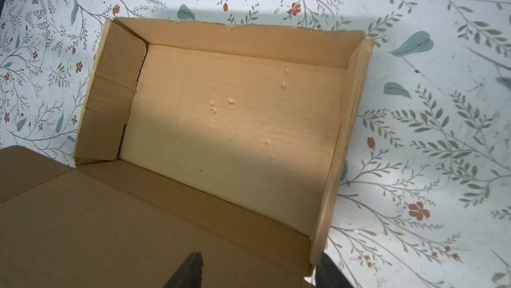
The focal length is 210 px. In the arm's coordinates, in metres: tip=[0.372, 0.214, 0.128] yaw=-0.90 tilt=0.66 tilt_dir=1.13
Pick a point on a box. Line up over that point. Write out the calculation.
Box: at (219, 113)
Going straight down, the gripper lands at: (294, 215)
Gap right in the picture ≈ -0.081 m
Gap up in the picture ≈ 0.102 m
Picture right, in the arm's axes = (cos(yaw), sin(yaw)) = (cos(-0.90), sin(-0.90)) = (0.622, -0.783)
Picture up, in the arm's axes = (-sin(yaw), cos(yaw)) = (0.783, 0.622)
Move = gap right × picture right + gap up × picture up = -0.081 × (0.622, -0.783) + 0.102 × (0.783, 0.622) = (0.029, 0.127) m
Target = tip + move = (0.372, 0.214) + (0.029, 0.127) = (0.401, 0.341) m
Distance to move = √(0.029² + 0.127²) = 0.130 m
Already lined up (within 0.02 m)? 0.130 ≥ 0.02, so no
